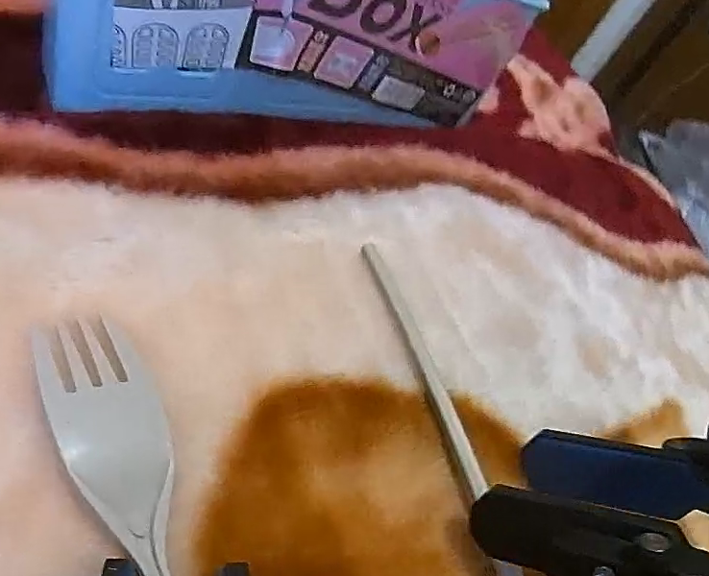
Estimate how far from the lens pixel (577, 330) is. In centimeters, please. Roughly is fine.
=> around 22 cm
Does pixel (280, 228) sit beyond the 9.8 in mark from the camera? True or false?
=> false
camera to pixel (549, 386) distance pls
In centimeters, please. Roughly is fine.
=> around 20 cm
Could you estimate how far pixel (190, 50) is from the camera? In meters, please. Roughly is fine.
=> around 0.18 m
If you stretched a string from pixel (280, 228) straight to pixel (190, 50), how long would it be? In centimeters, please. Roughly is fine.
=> around 7 cm
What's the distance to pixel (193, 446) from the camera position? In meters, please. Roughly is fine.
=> around 0.13 m
